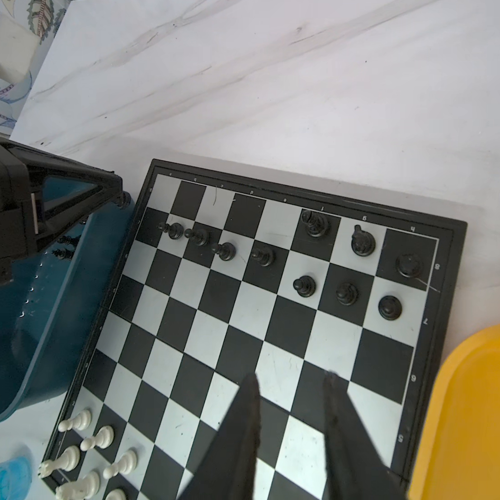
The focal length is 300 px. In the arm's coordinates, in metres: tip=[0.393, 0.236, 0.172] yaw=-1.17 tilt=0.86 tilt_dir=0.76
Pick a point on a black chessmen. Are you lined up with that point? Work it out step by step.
Black chessmen: pixel (363, 243)
Spot straight below the gripper: (357, 351)
Offset right in the picture ≈ 0.013 m
Offset up in the picture ≈ 0.068 m
Picture right, in the arm's axes = (cos(yaw), sin(yaw)) = (cos(-1.17), sin(-1.17)) = (0.390, -0.921)
Picture up, in the arm's axes = (-sin(yaw), cos(yaw)) = (0.921, 0.390)
Move = offset right × picture right + offset up × picture up = 0.013 × (0.390, -0.921) + 0.068 × (0.921, 0.390) = (0.068, 0.015) m
Goal = tip + move = (0.393, 0.236) + (0.068, 0.015) = (0.461, 0.251) m
Length of the move = √(0.068² + 0.015²) = 0.070 m
Lined up (within 0.02 m)? 0.070 ≥ 0.02, so no
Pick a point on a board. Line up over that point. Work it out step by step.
Board: pixel (204, 320)
Spot straight below the gripper: (357, 351)
Offset right in the picture ≈ -0.133 m
Offset up in the picture ≈ 0.021 m
Picture right, in the arm's axes = (cos(yaw), sin(yaw)) = (cos(-1.17), sin(-1.17)) = (0.390, -0.921)
Picture up, in the arm's axes = (-sin(yaw), cos(yaw)) = (0.921, 0.390)
Move = offset right × picture right + offset up × picture up = -0.133 × (0.390, -0.921) + 0.021 × (0.921, 0.390) = (-0.033, 0.131) m
Goal = tip + move = (0.393, 0.236) + (-0.033, 0.131) = (0.360, 0.367) m
Length of the move = √((-0.033)² + 0.131²) = 0.135 m
Lined up already (within 0.02 m)? 0.135 ≥ 0.02, so no
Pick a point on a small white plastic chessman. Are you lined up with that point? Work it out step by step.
Small white plastic chessman: pixel (68, 459)
Spot straight below the gripper: (357, 351)
Offset right in the picture ≈ -0.270 m
Offset up in the picture ≈ -0.093 m
Picture right, in the arm's axes = (cos(yaw), sin(yaw)) = (cos(-1.17), sin(-1.17)) = (0.390, -0.921)
Picture up, in the arm's axes = (-sin(yaw), cos(yaw)) = (0.921, 0.390)
Move = offset right × picture right + offset up × picture up = -0.270 × (0.390, -0.921) + (-0.093) × (0.921, 0.390) = (-0.191, 0.212) m
Goal = tip + move = (0.393, 0.236) + (-0.191, 0.212) = (0.202, 0.448) m
Length of the move = √((-0.191)² + 0.212²) = 0.285 m
Lined up (within 0.02 m)? 0.285 ≥ 0.02, so no
